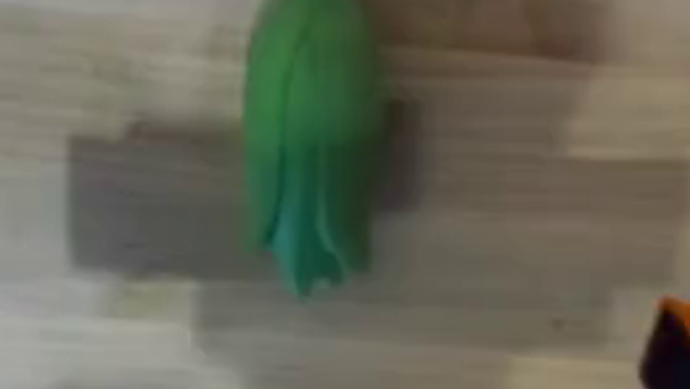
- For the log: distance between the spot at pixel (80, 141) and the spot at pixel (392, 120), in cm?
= 9.1
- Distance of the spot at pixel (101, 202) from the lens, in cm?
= 28.3
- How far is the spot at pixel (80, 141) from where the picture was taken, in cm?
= 27.7
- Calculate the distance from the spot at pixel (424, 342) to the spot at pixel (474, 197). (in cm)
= 4.9
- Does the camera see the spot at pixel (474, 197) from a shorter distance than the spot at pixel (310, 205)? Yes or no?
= no
